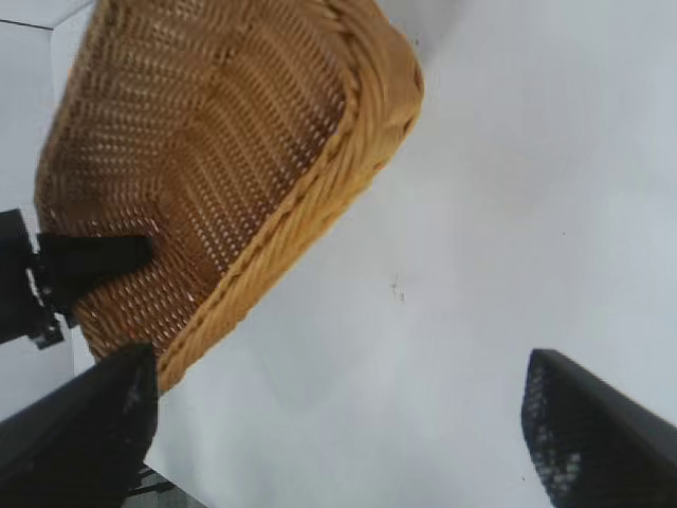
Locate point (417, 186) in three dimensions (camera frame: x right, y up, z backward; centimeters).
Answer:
(4.7, 3.5, -34.1)

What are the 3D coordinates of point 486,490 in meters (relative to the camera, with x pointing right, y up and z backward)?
(0.085, -0.147, -0.324)

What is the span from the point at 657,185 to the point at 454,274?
11.7cm

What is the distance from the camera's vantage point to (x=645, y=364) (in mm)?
265

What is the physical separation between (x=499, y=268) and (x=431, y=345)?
0.227 ft

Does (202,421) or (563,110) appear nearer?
(563,110)

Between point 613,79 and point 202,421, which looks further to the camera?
point 202,421

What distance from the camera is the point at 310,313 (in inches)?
16.14

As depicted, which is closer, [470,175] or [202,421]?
[470,175]

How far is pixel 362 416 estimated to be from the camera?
1.259ft

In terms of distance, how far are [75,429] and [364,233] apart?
29.3 centimetres

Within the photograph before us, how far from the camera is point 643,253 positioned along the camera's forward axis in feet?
0.859

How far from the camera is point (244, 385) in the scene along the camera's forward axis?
46.7 cm

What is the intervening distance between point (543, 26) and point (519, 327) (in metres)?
0.161

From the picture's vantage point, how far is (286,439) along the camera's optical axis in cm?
44.0

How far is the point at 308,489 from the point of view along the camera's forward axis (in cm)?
42.7

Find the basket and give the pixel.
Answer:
(317,189)

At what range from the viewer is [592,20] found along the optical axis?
10.63 inches
